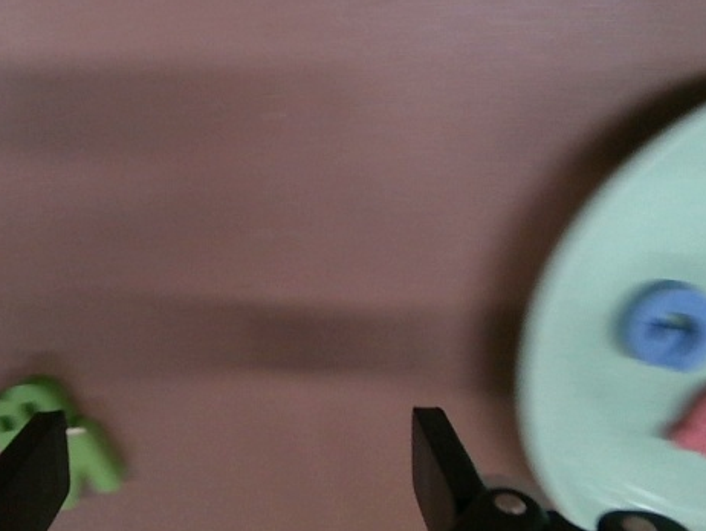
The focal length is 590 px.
> What distance lies between the mint green plate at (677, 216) and the tips of the gripper? Reply in plain English.
Right now, the mint green plate is 16.1 centimeters from the gripper tips.
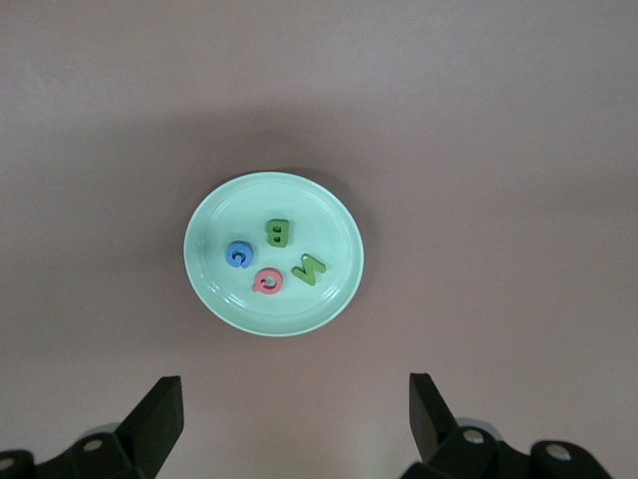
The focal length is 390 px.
> What distance lies between the mint green plate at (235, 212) and the tips of the gripper? Reply in plain English.
Right now, the mint green plate is 29.3 centimeters from the gripper tips.
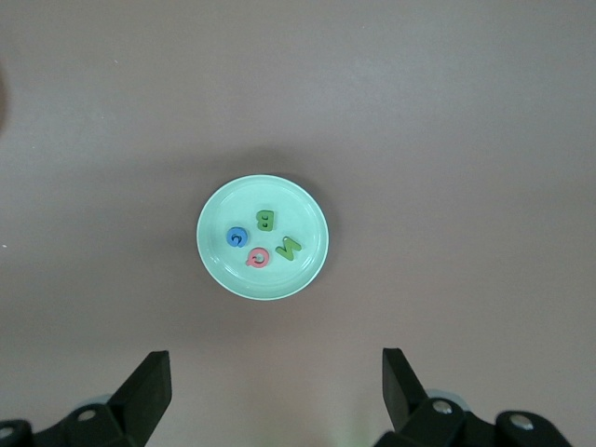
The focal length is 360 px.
> What distance lies between the mint green plate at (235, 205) and the tips of the gripper? Reply in plain English.
Right now, the mint green plate is 40.6 centimeters from the gripper tips.
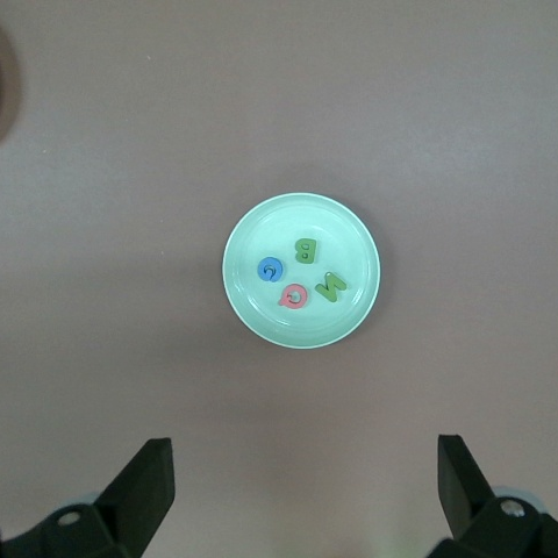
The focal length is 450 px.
> What distance lies between the mint green plate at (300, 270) and the tips of the gripper? Reply in plain English.
Right now, the mint green plate is 42.9 centimeters from the gripper tips.
